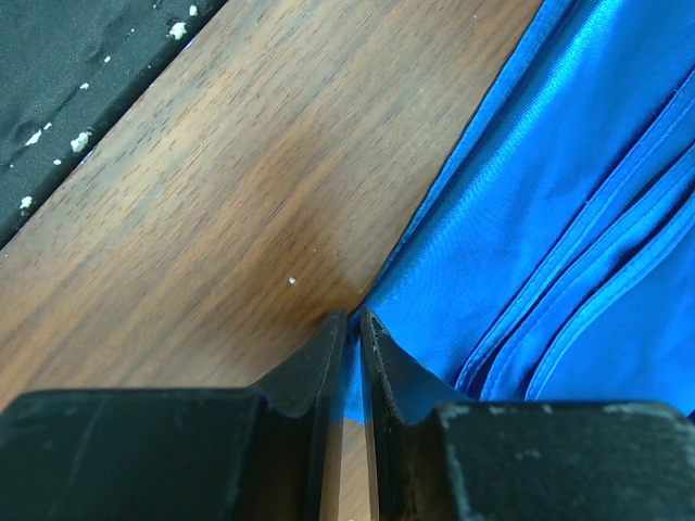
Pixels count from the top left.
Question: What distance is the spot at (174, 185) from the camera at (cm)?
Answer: 12.9 centimetres

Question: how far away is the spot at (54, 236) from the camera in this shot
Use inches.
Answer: 4.9 inches

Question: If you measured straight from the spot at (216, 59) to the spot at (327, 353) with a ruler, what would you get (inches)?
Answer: 3.5 inches

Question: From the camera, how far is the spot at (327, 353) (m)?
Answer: 0.103 metres

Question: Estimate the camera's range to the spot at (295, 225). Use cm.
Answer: 14.1 centimetres

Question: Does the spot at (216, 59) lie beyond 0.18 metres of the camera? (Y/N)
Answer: N

